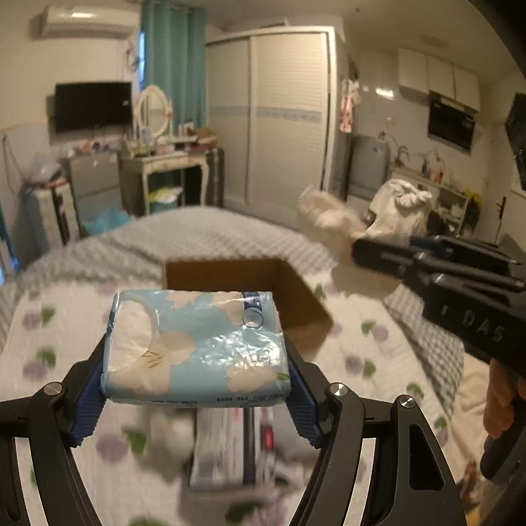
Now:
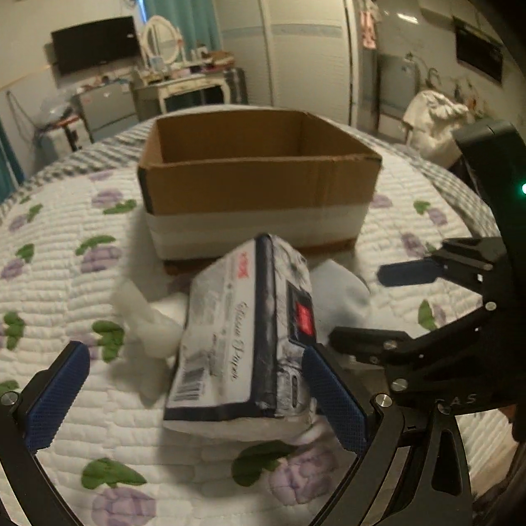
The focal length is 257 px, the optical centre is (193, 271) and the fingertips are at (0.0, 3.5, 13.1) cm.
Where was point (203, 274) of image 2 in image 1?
[207, 411]
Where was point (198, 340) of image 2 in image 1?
[210, 450]
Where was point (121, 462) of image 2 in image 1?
[153, 518]
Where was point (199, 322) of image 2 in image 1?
[209, 440]
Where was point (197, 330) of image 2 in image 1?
[208, 444]
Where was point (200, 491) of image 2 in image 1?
out of view
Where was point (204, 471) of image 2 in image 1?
[208, 519]
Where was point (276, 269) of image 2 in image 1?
[254, 414]
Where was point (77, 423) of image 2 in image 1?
[120, 495]
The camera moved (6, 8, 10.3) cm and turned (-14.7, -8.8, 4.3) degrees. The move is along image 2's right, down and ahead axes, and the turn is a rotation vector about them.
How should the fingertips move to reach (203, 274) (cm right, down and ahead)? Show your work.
In image 1: (207, 411)
Lens distortion: too large to triangulate
Depth ≈ 18.2 cm
Right of the camera = (x − centre x) × depth ÷ focal length = (203 − 193) × 18.2 ÷ 257 = 0.7 cm
Down from the camera = (y − centre y) × depth ÷ focal length = (274 − 271) × 18.2 ÷ 257 = 0.2 cm
From the fingertips = (right, down, depth) − fingertips = (0.7, 0.2, 18.2) − (0.0, 3.5, 13.1) = (0.7, -3.3, 5.1) cm
Between the fingers? no
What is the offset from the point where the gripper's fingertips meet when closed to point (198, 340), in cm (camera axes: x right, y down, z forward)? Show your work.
In image 1: (210, 450)
Lens distortion: too large to triangulate
Depth ≈ 14.5 cm
Right of the camera = (x − centre x) × depth ÷ focal length = (198 − 193) × 14.5 ÷ 257 = 0.3 cm
Down from the camera = (y − centre y) × depth ÷ focal length = (340 − 271) × 14.5 ÷ 257 = 3.9 cm
From the fingertips = (right, down, depth) − fingertips = (0.3, 3.9, 14.5) − (0.0, 3.5, 13.1) = (0.3, 0.4, 1.4) cm
Between the fingers? maybe
